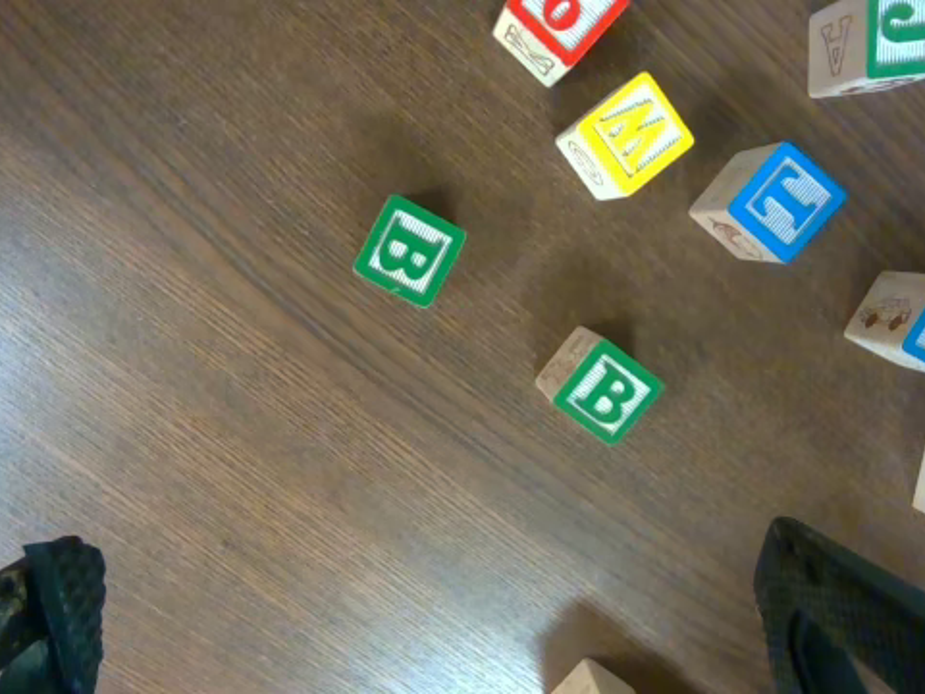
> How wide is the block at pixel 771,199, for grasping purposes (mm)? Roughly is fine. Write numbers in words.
forty millimetres
